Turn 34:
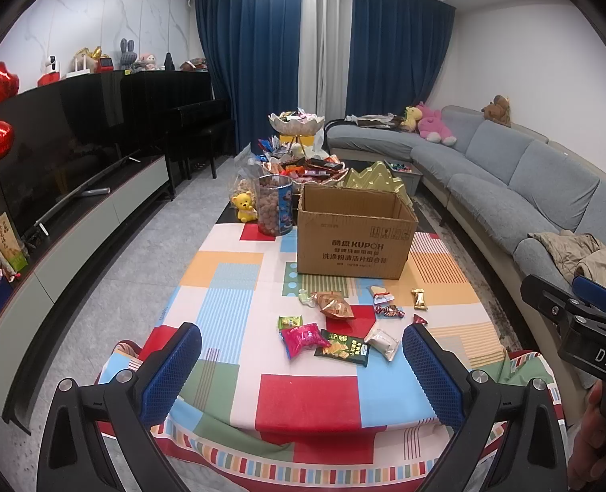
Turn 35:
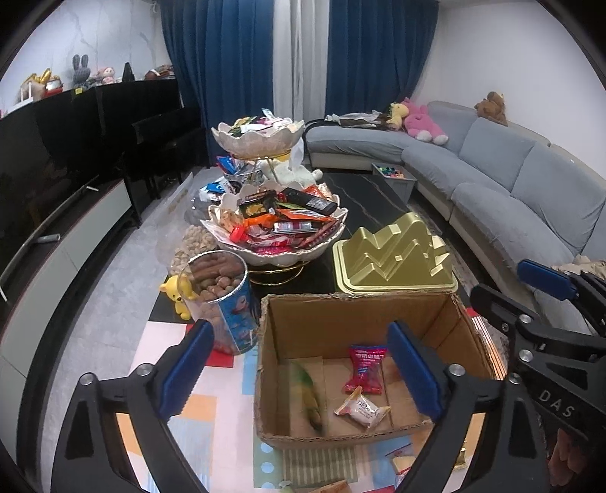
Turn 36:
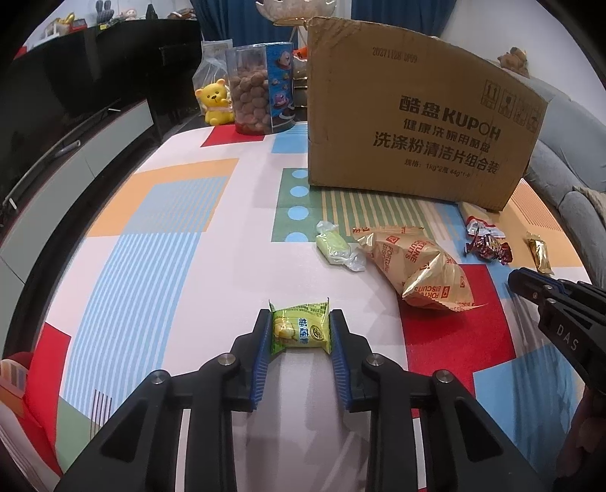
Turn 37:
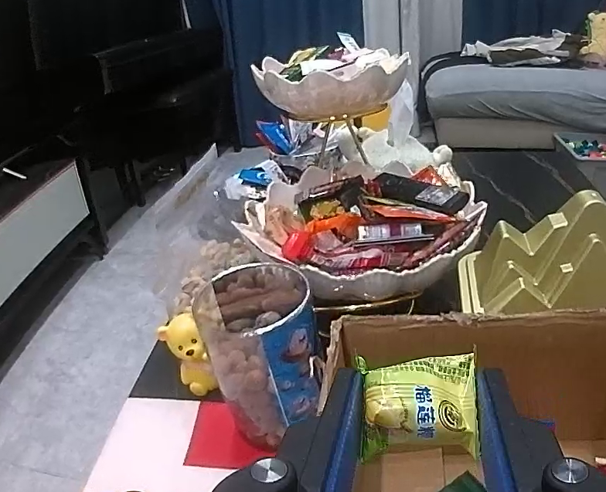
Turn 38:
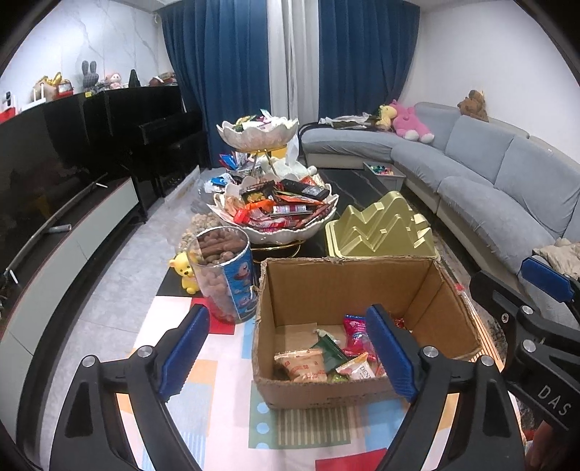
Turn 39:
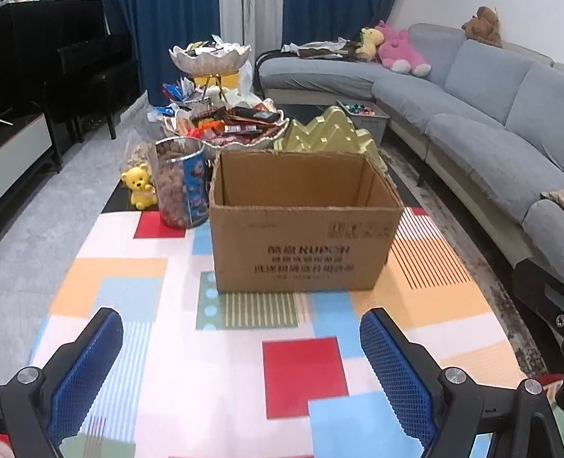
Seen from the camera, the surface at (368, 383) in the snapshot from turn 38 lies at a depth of 0.155 meters.
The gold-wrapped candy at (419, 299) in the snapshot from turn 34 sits 0.462 meters from the camera.
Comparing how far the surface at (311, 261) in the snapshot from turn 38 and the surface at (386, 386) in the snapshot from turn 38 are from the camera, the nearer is the surface at (386, 386) in the snapshot from turn 38.
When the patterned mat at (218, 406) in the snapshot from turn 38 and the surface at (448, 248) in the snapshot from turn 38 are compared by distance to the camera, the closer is the patterned mat at (218, 406) in the snapshot from turn 38.
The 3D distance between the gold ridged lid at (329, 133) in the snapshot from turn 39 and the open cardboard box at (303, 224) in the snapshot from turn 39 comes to 0.239 meters.
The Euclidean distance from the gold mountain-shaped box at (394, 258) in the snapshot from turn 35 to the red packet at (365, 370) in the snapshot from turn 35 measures 0.160 meters.
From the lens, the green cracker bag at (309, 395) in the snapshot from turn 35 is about 0.284 meters away.
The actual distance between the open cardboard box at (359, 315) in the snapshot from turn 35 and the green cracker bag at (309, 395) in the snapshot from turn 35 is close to 0.138 meters.
